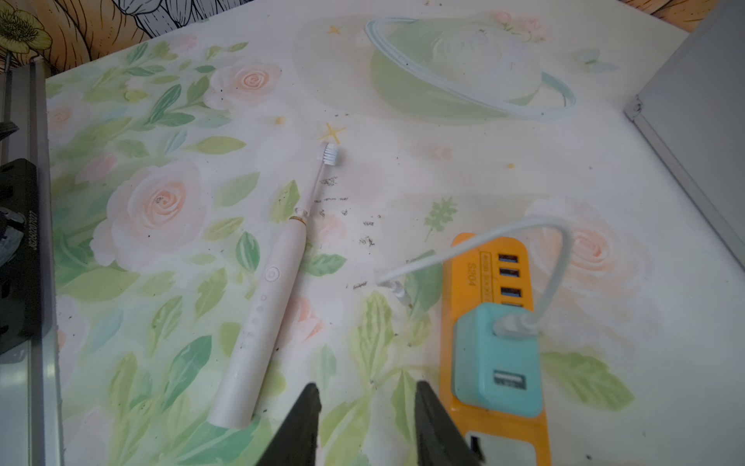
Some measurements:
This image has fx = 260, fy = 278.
Pointing the fingers straight at the toothbrush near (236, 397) calls for a shift of 3 inches left and 2 inches down.
To line the gripper up with the teal adapter, it needs to move 2 inches right.
